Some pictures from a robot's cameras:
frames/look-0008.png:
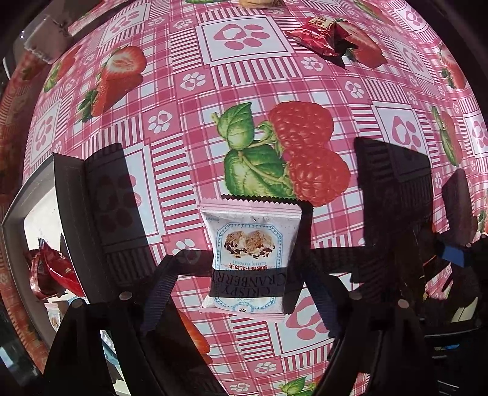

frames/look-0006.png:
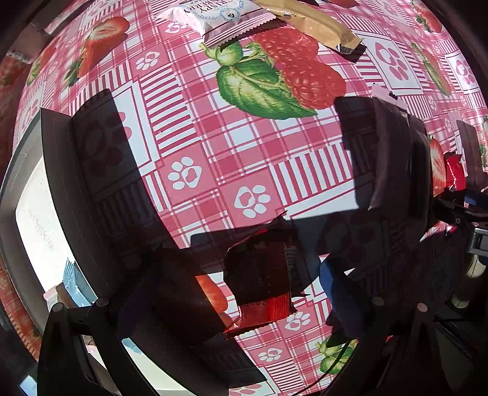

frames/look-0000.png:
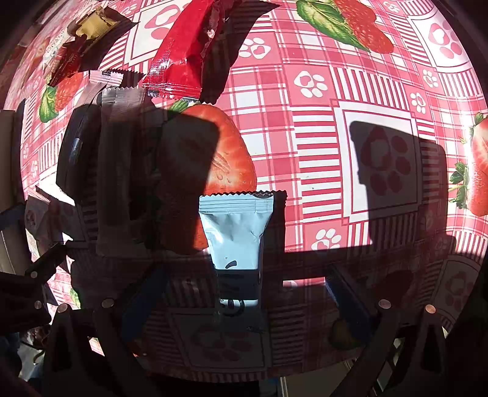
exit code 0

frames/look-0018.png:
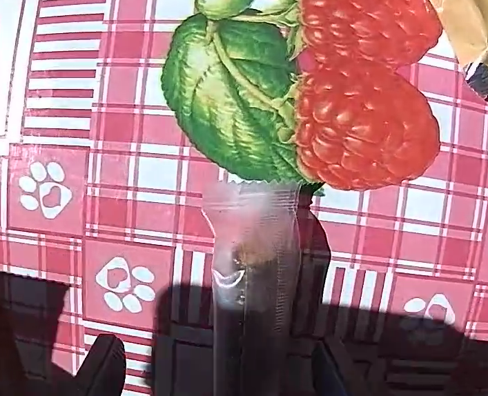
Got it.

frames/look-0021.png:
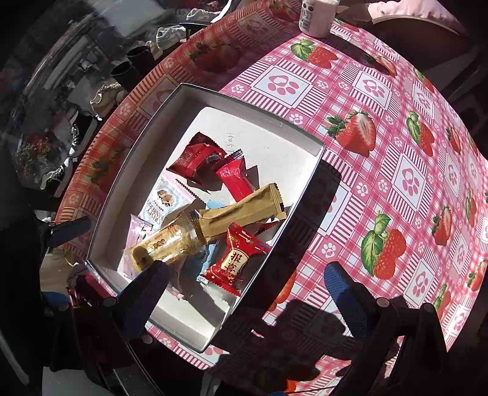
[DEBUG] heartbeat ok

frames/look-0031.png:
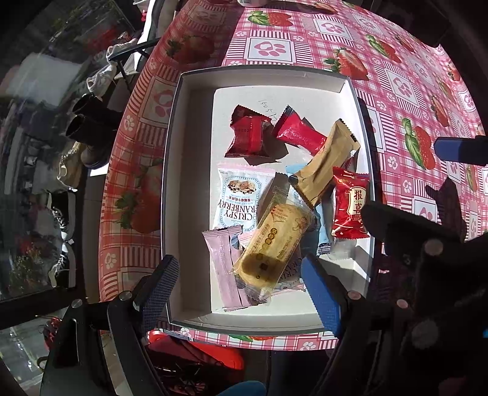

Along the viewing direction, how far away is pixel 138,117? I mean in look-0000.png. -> 88 mm
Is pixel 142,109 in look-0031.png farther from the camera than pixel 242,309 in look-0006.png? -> yes
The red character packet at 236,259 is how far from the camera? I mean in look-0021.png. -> 172 mm
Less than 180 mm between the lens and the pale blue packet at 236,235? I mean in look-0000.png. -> yes
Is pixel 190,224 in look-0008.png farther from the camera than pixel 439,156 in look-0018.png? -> no
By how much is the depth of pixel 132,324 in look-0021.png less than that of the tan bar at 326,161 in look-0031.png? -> 98 mm
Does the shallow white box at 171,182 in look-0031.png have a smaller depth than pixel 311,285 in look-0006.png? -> no
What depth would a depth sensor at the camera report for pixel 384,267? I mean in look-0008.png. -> 115 mm
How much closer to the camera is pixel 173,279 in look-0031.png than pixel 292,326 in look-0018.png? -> 42 mm
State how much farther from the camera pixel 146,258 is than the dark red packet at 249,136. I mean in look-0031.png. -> 26 mm
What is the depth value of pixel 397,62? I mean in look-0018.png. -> 134 mm
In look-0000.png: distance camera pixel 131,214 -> 101 mm
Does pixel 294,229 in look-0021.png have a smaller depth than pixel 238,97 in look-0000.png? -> no
